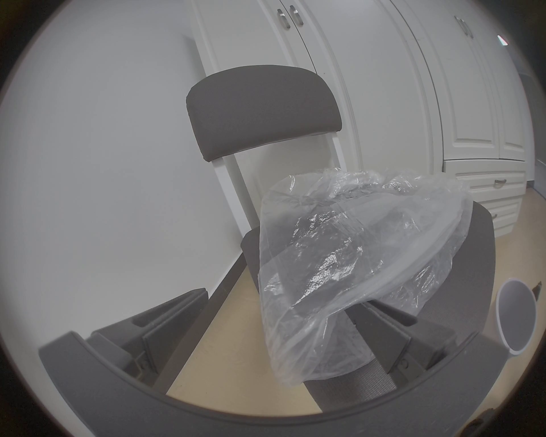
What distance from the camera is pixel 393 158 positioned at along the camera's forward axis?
38.8 cm

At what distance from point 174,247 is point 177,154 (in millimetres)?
405

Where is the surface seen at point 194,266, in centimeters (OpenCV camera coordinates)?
(-34.5, 21.0, 58.8)

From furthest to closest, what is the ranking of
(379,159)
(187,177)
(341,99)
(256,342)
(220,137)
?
(187,177) → (256,342) → (379,159) → (341,99) → (220,137)

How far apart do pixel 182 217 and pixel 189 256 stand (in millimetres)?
172

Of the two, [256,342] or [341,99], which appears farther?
[256,342]

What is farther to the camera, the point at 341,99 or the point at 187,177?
the point at 187,177

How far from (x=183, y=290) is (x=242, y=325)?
290 millimetres

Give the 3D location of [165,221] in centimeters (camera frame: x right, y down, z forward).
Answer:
(-41.7, 0.7, 49.3)

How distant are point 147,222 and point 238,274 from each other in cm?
56.3

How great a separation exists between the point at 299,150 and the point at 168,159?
0.532 metres

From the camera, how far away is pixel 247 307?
623mm

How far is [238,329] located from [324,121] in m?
0.803

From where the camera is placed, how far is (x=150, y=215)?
44.0 centimetres

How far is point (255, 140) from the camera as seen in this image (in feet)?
0.931

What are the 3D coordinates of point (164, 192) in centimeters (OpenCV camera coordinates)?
(-42.7, -10.6, 49.9)

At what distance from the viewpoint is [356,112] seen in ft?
1.186

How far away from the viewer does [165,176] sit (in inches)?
19.74

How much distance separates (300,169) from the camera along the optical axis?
52.3 centimetres

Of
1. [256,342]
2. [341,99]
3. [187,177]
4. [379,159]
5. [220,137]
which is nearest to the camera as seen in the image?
[220,137]

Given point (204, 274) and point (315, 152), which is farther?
point (204, 274)

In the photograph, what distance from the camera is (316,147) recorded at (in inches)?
18.22

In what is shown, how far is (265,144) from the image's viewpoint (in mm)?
307
